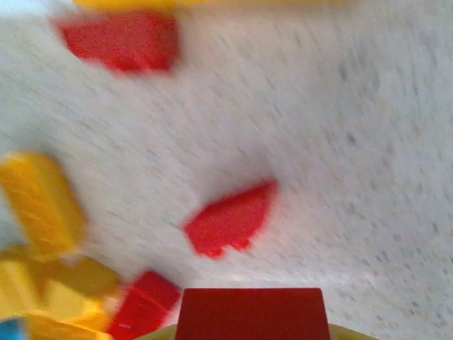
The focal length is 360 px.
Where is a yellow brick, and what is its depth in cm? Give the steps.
Pixel: (35, 188)
Opposite edges: (17, 153), (68, 253)
Span in pixels = √((68 - 17)² + (253 - 153)²) = 112 px
Physical span ≈ 6.5 cm
Distance = focal length × physical span / span in pixels = 360 × 6.5 / 112 = 20.9 cm
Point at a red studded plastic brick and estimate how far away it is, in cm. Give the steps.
Pixel: (132, 41)
Opposite edges: (67, 45), (178, 39)
Span in pixels = √((178 - 67)² + (45 - 39)²) = 111 px
Physical span ≈ 5.1 cm
Distance = focal length × physical span / span in pixels = 360 × 5.1 / 111 = 16.5 cm
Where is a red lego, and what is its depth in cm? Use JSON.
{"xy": [228, 222], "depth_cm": 17.2}
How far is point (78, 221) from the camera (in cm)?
22.2
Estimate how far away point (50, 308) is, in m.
0.224
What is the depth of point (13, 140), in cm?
22.5
